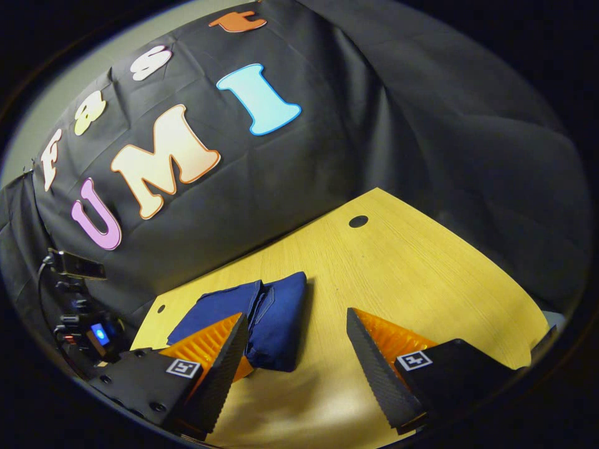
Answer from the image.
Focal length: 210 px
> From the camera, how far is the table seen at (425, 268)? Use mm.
338
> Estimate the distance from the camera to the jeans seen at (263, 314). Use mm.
360
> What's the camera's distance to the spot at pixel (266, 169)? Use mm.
566
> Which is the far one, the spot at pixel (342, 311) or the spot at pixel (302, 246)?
spot at pixel (302, 246)
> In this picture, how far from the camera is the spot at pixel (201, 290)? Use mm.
638
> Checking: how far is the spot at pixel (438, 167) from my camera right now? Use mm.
578
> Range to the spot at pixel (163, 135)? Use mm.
494
